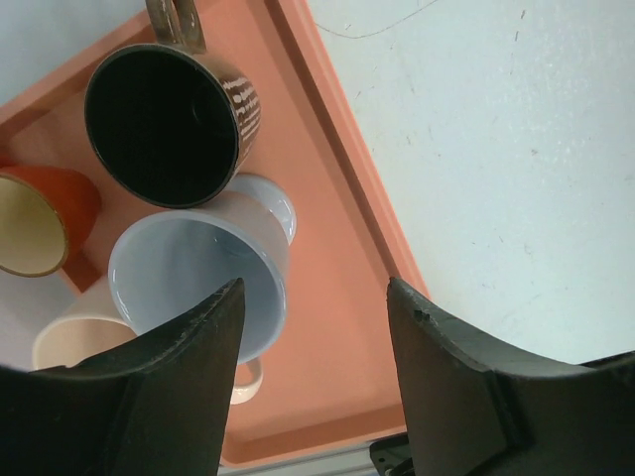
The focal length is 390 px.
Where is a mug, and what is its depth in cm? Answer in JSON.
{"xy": [50, 203], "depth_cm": 21.0}
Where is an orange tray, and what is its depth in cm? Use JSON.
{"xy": [329, 392], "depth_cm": 33.1}
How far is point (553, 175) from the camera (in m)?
0.258
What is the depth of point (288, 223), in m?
0.259
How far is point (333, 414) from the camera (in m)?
0.341
